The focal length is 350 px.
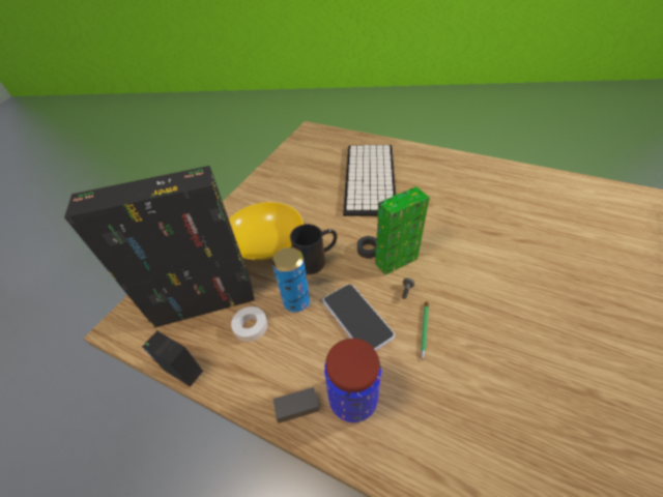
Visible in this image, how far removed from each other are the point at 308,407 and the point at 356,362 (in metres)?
0.133

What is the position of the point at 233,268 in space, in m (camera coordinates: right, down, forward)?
(-0.172, 0.036, 0.624)

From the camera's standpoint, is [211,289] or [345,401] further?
[211,289]

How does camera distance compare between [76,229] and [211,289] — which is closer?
[76,229]

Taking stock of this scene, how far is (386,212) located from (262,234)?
33.3 centimetres

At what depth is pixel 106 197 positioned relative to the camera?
19.26 inches

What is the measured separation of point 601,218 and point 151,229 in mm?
929

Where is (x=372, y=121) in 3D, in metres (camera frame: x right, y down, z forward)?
(0.301, -0.934, 2.609)

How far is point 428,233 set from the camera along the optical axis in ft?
2.652

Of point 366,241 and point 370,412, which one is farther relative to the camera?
point 366,241

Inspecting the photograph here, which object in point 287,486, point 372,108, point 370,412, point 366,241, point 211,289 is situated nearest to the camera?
point 370,412

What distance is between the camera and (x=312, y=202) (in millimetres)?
904

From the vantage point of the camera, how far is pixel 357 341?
0.493 metres

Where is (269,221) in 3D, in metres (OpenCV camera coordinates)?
(-0.148, -0.066, 0.850)

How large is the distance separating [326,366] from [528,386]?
341 mm

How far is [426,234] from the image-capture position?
807 mm

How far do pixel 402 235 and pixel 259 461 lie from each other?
0.936 m

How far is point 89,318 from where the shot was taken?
1.559 meters

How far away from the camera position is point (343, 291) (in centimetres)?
70.1

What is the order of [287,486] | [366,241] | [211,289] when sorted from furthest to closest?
[287,486] > [366,241] > [211,289]

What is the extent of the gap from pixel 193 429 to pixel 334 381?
3.324ft

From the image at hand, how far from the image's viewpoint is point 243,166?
2.301 m

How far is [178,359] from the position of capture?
0.542m
